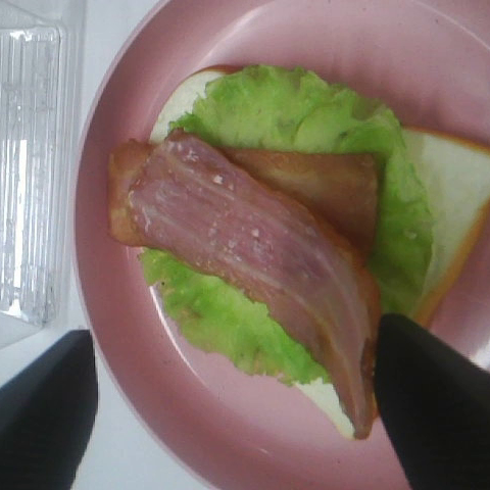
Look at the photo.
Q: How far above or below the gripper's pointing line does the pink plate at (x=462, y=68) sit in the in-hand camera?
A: Up 61 mm.
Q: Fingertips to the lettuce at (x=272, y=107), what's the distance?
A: Around 93 mm.
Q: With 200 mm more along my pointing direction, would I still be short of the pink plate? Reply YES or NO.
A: NO.
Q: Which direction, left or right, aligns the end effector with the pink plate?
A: Right.
